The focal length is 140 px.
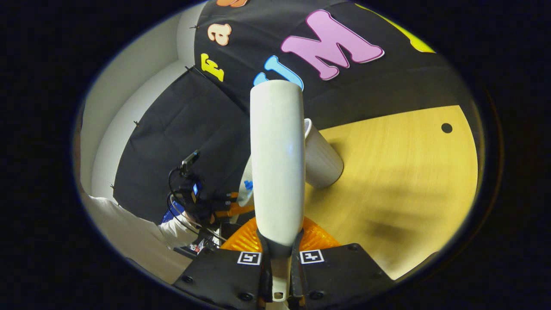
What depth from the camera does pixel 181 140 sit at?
1.17 meters

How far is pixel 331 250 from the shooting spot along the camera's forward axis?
70 millimetres

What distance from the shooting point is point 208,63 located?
0.87m

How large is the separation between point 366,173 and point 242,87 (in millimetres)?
1107

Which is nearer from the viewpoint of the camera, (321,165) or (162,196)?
(321,165)

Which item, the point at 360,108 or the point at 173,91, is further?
the point at 173,91

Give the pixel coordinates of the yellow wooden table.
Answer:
(408, 180)

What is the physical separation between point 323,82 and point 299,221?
0.71 meters

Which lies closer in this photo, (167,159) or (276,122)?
(276,122)

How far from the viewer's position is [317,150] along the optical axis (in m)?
0.46

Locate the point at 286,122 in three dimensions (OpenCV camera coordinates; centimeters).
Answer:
(0.7, -2.7, 9.0)

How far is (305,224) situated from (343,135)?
672 mm

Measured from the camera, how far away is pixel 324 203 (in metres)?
0.48

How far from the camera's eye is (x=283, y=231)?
9.5 cm

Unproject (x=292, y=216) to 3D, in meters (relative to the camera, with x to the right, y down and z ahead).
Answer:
(0.013, 0.050, 0.096)

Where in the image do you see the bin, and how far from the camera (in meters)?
(321, 159), 0.470 meters

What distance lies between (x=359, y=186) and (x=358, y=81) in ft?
1.64

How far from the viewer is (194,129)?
46.76 inches

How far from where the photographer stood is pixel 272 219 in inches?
3.74
